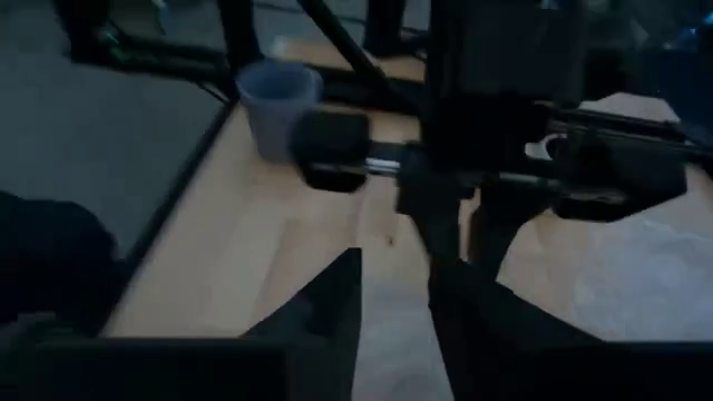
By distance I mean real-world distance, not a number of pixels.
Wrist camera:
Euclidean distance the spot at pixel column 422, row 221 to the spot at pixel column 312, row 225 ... 24.6 cm
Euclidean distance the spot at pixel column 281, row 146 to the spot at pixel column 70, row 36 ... 41.2 cm
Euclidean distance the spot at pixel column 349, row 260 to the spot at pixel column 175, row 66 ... 62.0 cm
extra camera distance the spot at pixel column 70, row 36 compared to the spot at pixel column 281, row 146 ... 9.9 cm
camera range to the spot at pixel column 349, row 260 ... 9.5 cm
